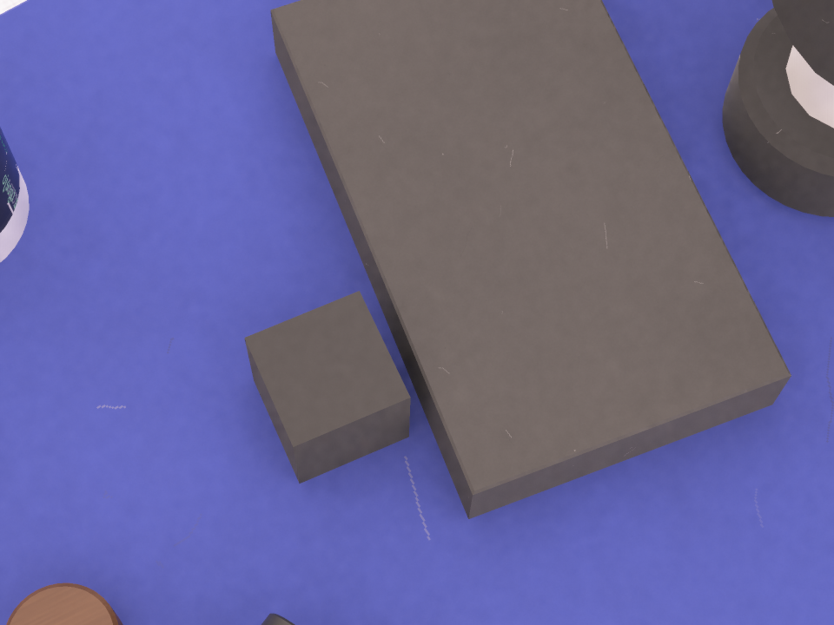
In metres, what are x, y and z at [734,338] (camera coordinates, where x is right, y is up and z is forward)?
(0.094, -0.008, 0.493)

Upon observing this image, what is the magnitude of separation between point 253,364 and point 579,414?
0.318 ft

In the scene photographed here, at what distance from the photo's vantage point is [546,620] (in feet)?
1.601

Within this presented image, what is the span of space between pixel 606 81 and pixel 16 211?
0.191 m

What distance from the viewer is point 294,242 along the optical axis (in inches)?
20.99

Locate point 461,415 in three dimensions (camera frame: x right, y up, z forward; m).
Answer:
(0.013, -0.030, 0.482)

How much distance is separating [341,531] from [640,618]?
92mm

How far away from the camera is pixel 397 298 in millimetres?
496

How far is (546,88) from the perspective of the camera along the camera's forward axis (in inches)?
20.64

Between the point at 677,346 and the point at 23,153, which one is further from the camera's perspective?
the point at 23,153

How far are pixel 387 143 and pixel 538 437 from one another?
106 millimetres

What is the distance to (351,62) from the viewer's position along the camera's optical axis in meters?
0.527

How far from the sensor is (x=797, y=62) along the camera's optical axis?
0.507 m

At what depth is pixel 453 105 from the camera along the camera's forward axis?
0.521 m

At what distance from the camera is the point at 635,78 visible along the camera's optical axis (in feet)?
1.726

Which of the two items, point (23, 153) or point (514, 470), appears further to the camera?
point (23, 153)
